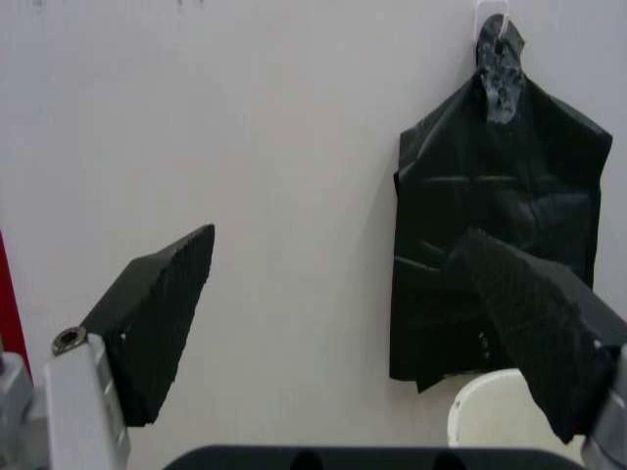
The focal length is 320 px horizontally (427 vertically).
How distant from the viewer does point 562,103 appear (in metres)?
0.467

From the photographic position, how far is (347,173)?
501mm

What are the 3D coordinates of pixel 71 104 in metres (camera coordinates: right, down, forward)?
(-0.355, -0.146, 0.458)

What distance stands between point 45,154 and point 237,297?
32.5 cm

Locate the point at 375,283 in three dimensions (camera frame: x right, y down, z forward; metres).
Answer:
(0.103, 0.057, 0.530)

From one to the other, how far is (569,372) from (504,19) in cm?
50.4

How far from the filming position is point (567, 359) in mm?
79

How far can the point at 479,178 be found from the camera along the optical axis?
477 mm

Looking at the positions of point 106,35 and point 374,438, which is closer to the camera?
point 106,35

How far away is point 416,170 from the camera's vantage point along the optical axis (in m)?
0.462

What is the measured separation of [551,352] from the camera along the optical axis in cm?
8.4

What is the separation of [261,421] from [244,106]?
396 millimetres

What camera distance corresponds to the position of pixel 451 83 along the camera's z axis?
0.491 metres

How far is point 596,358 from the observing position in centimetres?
7.2

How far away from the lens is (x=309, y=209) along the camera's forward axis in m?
0.505

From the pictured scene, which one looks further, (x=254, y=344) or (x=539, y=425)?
(x=254, y=344)

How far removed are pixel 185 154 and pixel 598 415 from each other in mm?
498

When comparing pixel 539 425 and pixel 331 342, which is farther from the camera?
pixel 331 342

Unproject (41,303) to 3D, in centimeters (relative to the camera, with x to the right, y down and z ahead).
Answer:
(-43.3, 7.8, 49.8)

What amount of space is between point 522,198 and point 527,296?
0.469 meters
